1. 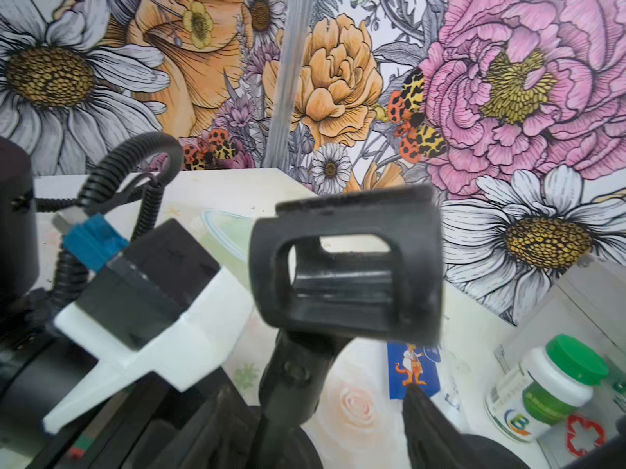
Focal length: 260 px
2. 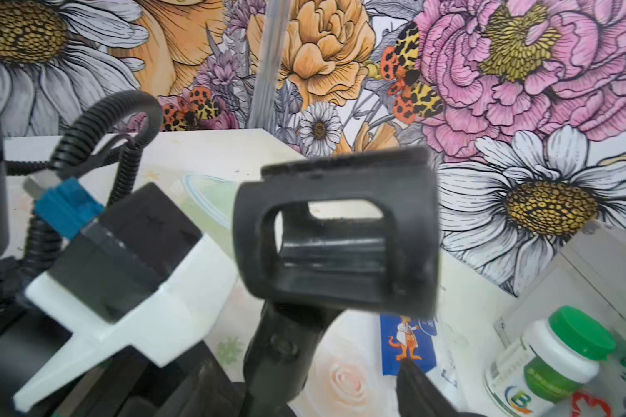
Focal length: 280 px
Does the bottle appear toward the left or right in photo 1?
Right
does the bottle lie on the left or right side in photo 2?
Right
